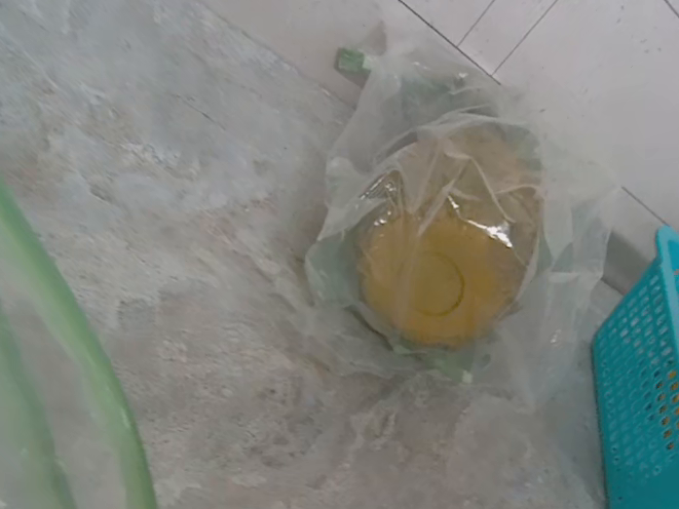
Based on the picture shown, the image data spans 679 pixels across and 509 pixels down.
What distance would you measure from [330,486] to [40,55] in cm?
24.8

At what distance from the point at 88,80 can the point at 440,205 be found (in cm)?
19.3

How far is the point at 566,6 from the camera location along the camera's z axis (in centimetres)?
53.8

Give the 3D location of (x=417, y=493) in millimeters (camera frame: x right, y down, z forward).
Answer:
(44, 128, 376)

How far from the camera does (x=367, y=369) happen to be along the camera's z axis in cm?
40.8

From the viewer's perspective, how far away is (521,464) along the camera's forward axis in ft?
1.451

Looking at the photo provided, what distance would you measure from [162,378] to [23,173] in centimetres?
10.5

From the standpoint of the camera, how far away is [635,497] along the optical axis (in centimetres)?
44.9

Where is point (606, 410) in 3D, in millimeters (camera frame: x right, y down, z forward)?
(214, 117, 518)

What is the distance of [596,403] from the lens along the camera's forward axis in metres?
0.536

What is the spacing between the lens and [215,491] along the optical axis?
0.311 m

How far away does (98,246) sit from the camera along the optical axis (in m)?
0.355

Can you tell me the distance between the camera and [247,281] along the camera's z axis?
1.295 ft

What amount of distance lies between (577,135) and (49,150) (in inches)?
16.54

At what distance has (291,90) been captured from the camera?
0.519 meters

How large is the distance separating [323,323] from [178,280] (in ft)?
0.276

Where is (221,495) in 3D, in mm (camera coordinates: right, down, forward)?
(-53, 104, 312)
